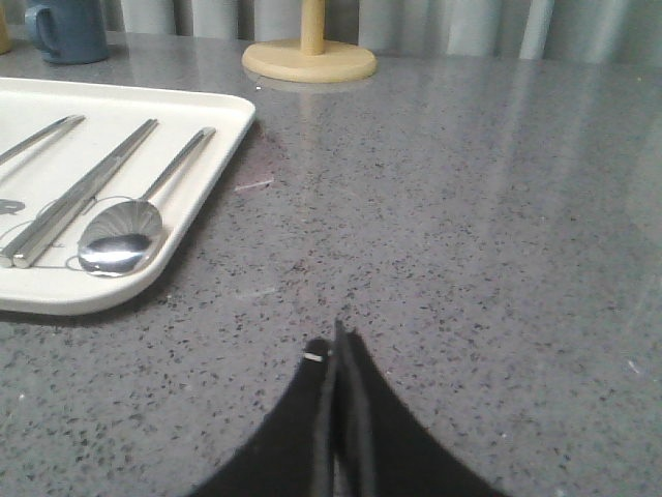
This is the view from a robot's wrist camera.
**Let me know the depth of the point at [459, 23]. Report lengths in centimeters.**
63.4 cm

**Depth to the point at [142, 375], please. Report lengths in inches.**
7.4 in

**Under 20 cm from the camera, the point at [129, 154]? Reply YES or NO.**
NO

